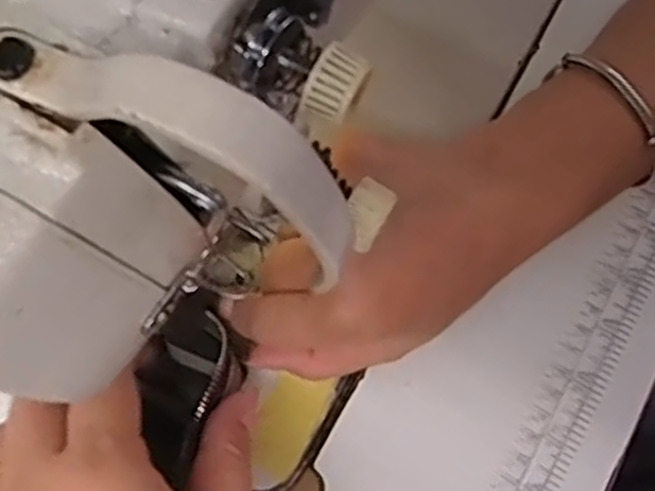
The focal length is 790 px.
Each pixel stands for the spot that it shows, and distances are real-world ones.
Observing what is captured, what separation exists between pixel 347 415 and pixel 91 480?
4.67 inches

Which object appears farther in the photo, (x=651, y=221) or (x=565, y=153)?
(x=651, y=221)

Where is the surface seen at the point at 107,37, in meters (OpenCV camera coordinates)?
(-0.038, -0.036, 0.134)

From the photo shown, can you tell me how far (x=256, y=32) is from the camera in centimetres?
14.2

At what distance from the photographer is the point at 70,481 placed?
0.810 ft

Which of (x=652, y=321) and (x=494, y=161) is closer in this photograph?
(x=494, y=161)

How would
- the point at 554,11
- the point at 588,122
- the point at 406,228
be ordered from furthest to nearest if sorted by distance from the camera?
the point at 554,11 → the point at 588,122 → the point at 406,228

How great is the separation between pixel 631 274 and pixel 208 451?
0.193m

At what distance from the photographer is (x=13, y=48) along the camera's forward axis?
12.8cm

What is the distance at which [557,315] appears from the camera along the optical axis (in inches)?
13.43

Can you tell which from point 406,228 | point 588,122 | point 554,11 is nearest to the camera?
point 406,228

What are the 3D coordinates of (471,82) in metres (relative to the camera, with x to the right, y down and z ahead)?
(0.068, -0.077, 0.362)

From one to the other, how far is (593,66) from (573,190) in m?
0.052

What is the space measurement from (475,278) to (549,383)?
7.7 centimetres

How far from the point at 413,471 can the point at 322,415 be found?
0.044m

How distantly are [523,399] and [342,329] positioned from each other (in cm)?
10.5

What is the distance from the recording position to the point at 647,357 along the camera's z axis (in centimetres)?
34.2

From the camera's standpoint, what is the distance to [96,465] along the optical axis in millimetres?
249

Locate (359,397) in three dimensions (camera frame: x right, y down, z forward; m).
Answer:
(0.014, 0.063, 0.336)

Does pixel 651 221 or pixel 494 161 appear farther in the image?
pixel 651 221

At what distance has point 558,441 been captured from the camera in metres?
0.333

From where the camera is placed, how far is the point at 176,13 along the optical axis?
0.135m

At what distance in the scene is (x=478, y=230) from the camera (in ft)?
0.933
